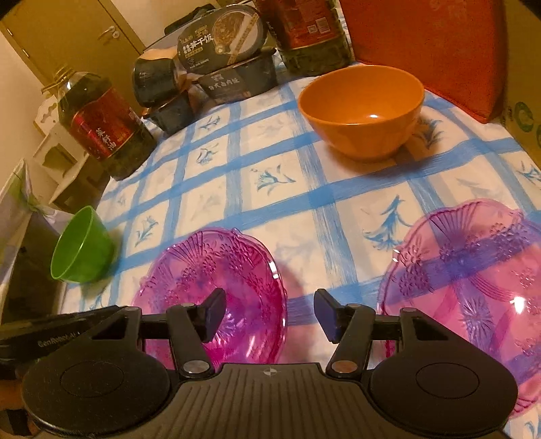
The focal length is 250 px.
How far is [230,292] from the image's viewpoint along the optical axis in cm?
25.8

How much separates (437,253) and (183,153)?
1.509 ft

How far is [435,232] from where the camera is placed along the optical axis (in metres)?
0.177

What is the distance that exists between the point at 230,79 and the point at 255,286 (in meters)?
0.431

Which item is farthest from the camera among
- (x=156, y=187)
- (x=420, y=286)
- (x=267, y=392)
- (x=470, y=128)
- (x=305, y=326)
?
(x=156, y=187)

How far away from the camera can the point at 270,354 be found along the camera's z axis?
170mm

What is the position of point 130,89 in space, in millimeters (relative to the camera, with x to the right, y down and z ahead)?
(-1038, -1078, 1447)

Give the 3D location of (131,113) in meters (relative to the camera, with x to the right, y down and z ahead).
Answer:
(-0.334, -0.290, 0.494)

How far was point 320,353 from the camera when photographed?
0.194m

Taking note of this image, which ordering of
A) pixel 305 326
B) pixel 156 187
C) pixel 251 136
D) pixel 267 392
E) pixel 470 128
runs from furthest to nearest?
pixel 156 187 > pixel 251 136 > pixel 470 128 > pixel 305 326 > pixel 267 392

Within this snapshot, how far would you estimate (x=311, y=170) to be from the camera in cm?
30.5

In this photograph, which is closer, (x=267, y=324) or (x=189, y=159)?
(x=267, y=324)

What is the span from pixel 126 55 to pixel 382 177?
189.8 cm

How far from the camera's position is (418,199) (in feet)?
0.748

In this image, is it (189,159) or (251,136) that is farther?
(189,159)

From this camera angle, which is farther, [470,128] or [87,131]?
[87,131]

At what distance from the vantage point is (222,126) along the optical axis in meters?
0.459

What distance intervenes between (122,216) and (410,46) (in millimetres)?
605

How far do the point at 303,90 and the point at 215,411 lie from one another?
1.068 ft

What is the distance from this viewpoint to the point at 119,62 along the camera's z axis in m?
1.226

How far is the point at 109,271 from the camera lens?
14.64 inches

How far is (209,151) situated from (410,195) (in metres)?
0.338

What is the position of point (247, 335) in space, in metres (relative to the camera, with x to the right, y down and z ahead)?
(-0.021, 0.096, 0.225)
